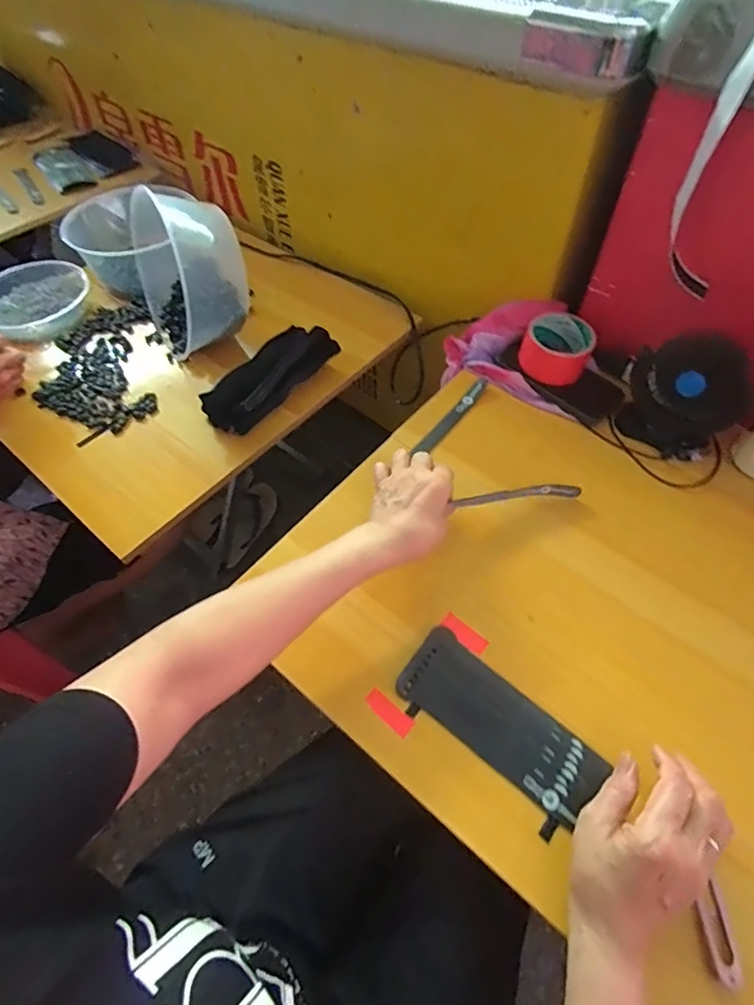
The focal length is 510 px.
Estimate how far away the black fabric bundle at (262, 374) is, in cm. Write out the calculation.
Edge pixels: (211, 425), (327, 330)
Physical span ≈ 21.6 cm
Span in pixels = √((327 − 211)² + (425 − 330)²) = 150 px
Distance = focal length × physical span / span in pixels = 510 × 21.6 / 150 = 73.4 cm
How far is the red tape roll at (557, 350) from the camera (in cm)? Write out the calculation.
Edge pixels: (518, 350), (594, 349)
Physical span ≈ 10.2 cm
Span in pixels = √((594 − 518)² + (350 − 349)²) = 76 px
Distance = focal length × physical span / span in pixels = 510 × 10.2 / 76 = 68.4 cm
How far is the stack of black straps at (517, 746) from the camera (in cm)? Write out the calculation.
Edge pixels: (409, 661), (584, 806)
Physical span ≈ 20.3 cm
Span in pixels = √((584 − 409)² + (806 − 661)²) = 227 px
Distance = focal length × physical span / span in pixels = 510 × 20.3 / 227 = 45.6 cm
